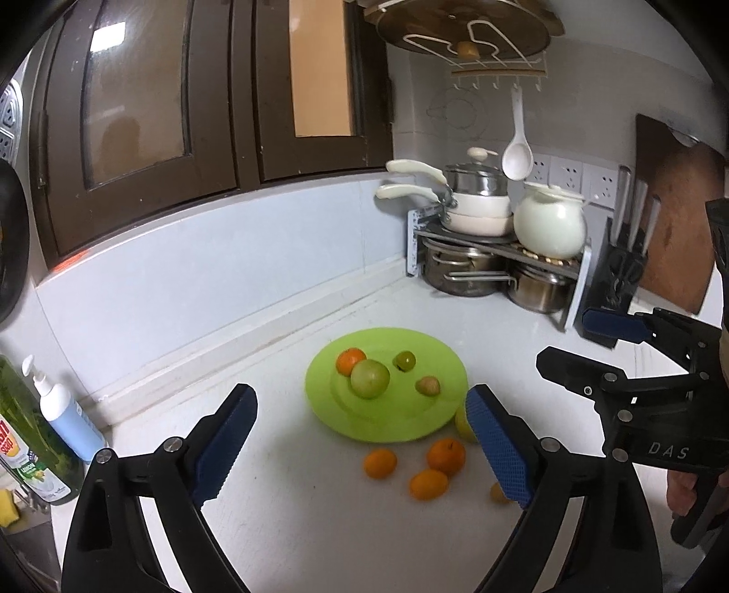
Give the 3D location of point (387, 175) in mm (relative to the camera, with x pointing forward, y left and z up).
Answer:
(577, -56, 301)

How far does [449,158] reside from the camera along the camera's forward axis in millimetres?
593

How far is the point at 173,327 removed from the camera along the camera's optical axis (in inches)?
13.89

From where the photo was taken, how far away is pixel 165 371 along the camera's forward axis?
1.147ft

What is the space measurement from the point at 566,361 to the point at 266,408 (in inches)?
13.82

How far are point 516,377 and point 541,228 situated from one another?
0.858 ft

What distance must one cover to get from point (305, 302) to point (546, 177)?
24.38 inches

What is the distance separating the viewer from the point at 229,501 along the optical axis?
22.5 cm

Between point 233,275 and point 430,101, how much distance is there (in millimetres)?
577

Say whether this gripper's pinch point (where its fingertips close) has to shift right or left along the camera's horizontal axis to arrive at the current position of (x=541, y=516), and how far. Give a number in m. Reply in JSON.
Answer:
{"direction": "right", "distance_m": 0.042}

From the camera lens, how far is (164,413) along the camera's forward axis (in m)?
0.33

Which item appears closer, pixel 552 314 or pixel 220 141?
pixel 220 141

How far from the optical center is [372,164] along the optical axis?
599mm

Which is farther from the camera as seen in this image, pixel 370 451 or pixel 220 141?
pixel 220 141

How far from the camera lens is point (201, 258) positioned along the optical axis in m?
0.36

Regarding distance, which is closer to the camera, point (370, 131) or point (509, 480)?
point (509, 480)

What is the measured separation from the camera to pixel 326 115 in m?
0.48

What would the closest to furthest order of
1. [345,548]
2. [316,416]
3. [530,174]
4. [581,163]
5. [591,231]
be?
[345,548] < [316,416] < [581,163] < [591,231] < [530,174]

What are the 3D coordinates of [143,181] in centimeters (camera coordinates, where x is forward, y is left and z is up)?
(29.5, 33.2, 19.6)

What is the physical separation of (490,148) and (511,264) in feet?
0.91

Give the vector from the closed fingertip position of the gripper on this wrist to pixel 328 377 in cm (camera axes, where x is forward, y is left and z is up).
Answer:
(25.0, 4.7, -6.0)

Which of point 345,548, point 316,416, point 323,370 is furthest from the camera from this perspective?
point 323,370

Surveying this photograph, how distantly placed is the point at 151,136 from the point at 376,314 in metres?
0.53

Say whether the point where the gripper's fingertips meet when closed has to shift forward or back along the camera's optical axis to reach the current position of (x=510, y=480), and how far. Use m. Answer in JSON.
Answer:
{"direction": "back", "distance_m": 0.066}

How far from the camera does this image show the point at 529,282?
0.50 meters

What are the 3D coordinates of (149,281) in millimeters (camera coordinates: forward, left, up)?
(306, 296, 40)

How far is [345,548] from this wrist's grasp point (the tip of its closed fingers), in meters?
0.20
